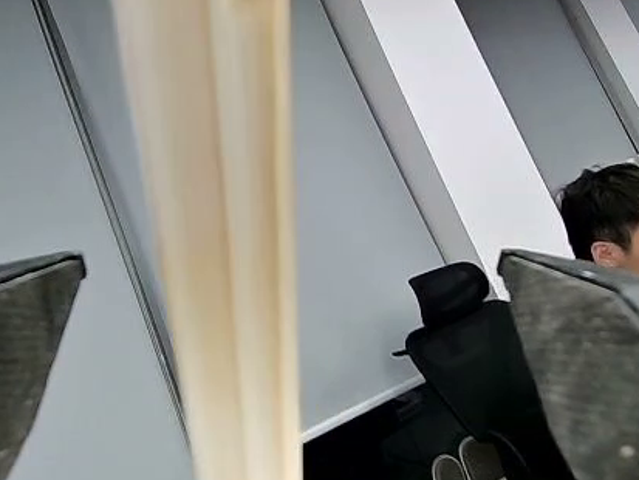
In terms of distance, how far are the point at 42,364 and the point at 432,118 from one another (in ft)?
5.62

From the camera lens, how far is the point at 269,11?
5.9cm

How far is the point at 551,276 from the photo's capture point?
0.08 m

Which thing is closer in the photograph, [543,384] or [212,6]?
[212,6]

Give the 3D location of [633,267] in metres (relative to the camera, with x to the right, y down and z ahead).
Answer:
(0.610, 0.052, 0.954)

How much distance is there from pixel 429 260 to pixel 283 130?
66.85 inches

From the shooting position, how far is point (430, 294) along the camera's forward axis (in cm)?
136.0

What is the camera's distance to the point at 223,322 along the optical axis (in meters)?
0.07

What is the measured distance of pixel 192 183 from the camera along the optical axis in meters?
0.06

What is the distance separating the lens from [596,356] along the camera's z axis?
0.220 feet

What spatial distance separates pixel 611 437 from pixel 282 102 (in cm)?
6.1

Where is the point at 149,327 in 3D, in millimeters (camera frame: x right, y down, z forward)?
(-483, 248, 1306)

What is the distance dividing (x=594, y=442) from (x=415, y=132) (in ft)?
5.48

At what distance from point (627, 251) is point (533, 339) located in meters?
1.04

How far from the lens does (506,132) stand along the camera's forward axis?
179.7 centimetres

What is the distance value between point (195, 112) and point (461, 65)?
1.92m

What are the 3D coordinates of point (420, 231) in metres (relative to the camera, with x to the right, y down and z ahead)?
(0.363, -0.032, 1.725)

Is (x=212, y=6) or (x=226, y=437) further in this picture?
(x=226, y=437)

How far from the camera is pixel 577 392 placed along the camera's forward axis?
2.77 inches

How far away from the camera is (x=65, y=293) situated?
83 mm
